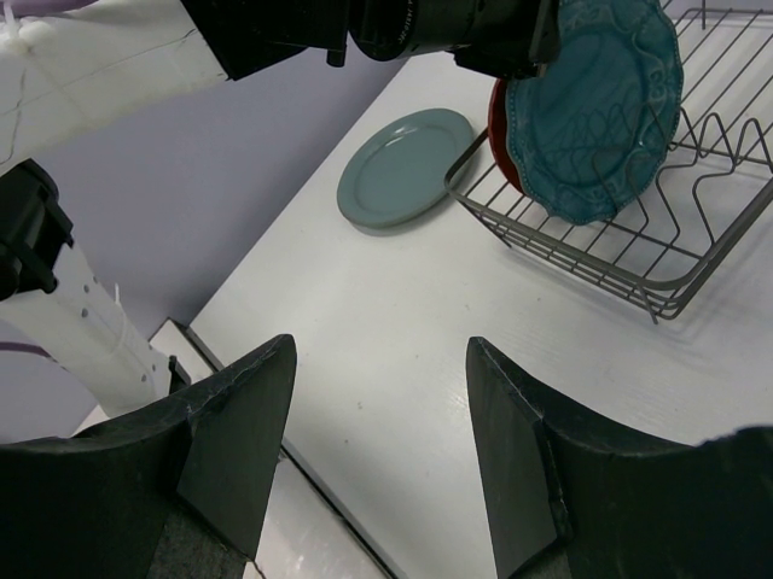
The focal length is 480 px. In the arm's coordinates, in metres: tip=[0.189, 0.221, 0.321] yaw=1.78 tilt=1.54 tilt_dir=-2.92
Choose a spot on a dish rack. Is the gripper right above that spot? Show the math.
Dish rack: at (654, 253)
Where the gripper would land: (593, 526)
Gap right in the image: about 0.111 m
Gap up in the image: about 0.219 m
Image right, in the arm's axes = (cos(yaw), sin(yaw)) = (cos(1.78), sin(1.78)) = (-0.208, 0.978)
Image up, in the arm's axes = (-sin(yaw), cos(yaw)) = (-0.978, -0.208)
Move = gap right * image right + gap up * image up = 0.111 * (-0.208, 0.978) + 0.219 * (-0.978, -0.208) = (-0.237, 0.063) m
Target = tip + move = (0.189, 0.221) + (-0.237, 0.063) = (-0.048, 0.284) m
Length of the move = sqrt((-0.237)^2 + 0.063^2) = 0.245 m
Lined up (within 0.02 m)? 0.245 >= 0.02, so no
